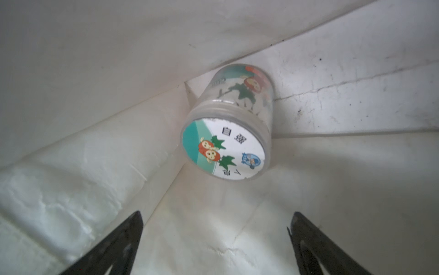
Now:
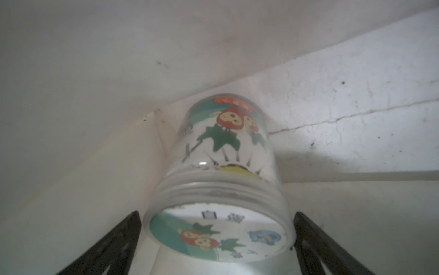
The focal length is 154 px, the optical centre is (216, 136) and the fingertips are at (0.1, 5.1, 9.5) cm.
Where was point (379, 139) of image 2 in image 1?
[350, 106]
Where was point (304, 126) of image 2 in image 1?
[293, 96]
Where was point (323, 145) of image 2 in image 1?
[307, 112]
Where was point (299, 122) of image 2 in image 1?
[289, 92]
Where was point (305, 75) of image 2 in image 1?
[292, 54]
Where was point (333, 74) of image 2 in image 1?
[312, 52]
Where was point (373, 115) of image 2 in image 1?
[345, 85]
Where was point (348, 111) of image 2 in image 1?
[325, 82]
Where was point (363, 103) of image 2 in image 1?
[336, 75]
